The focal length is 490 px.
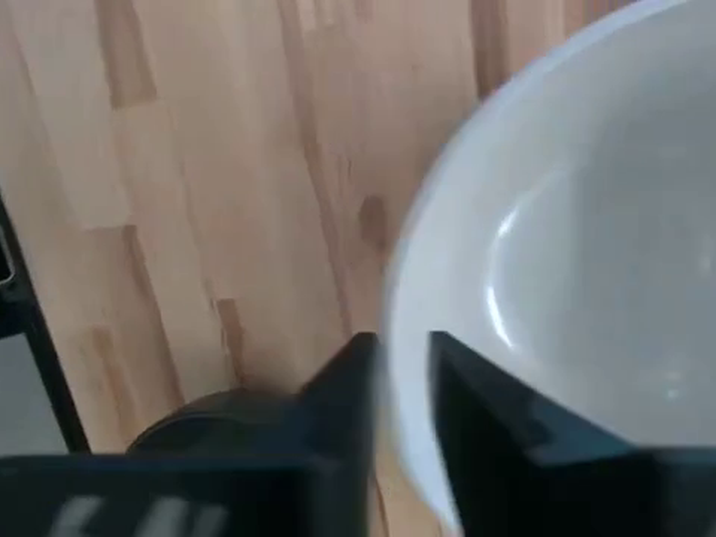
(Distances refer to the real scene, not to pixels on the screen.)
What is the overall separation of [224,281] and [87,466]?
0.270 meters

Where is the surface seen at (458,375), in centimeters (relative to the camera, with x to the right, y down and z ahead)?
(1.7, 1.8, 8.1)

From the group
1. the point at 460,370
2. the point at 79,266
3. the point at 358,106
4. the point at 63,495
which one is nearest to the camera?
the point at 63,495

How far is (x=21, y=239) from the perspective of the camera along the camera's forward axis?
1.052 ft

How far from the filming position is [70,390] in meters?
0.355

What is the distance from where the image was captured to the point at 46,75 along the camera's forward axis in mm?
281

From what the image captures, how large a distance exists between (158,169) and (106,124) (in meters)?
0.040

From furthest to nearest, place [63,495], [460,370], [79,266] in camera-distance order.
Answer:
[79,266] → [460,370] → [63,495]

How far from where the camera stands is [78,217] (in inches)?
11.98

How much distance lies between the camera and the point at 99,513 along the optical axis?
0.036 metres

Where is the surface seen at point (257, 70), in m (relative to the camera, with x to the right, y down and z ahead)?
(-0.053, -0.104, 0.253)

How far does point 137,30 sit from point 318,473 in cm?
28.9

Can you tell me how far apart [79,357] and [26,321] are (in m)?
0.047

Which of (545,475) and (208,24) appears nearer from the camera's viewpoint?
(545,475)

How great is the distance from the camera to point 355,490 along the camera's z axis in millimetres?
64

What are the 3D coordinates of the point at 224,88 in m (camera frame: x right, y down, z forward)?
(-0.072, -0.097, 0.260)

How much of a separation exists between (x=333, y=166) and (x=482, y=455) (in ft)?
0.687

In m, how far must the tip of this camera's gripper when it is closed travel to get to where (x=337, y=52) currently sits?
0.186

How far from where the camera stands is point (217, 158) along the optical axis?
27.3cm

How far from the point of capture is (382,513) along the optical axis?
1.099 feet

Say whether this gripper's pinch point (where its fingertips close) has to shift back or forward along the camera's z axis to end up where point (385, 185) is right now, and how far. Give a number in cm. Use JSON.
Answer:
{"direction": "forward", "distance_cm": 15.0}

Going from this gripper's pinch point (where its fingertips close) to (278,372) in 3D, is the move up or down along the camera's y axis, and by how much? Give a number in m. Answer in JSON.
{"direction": "down", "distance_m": 0.048}

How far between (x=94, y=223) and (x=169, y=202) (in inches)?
2.21

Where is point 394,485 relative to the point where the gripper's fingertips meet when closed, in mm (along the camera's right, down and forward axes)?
(13, 128, 216)

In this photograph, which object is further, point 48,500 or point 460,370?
point 460,370

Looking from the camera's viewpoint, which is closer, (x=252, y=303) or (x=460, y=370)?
(x=460, y=370)

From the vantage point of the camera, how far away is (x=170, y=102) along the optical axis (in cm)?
26.8
